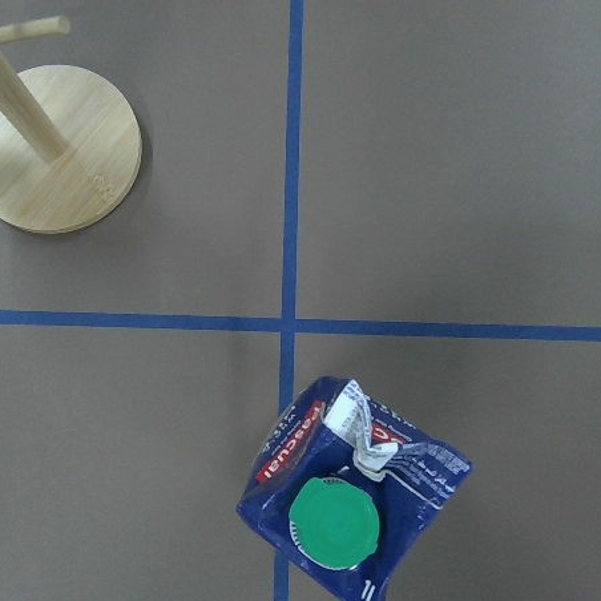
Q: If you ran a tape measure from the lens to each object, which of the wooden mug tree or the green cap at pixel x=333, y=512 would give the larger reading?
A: The wooden mug tree.
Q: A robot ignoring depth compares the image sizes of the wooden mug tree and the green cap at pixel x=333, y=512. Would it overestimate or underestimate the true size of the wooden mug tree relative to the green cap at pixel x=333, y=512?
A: Underestimate.
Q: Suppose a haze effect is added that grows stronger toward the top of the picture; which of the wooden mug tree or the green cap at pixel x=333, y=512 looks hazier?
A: The wooden mug tree.
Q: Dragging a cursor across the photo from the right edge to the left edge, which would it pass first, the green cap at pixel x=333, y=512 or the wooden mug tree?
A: The green cap.
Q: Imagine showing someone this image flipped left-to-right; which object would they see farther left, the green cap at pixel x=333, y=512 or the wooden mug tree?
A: The green cap.
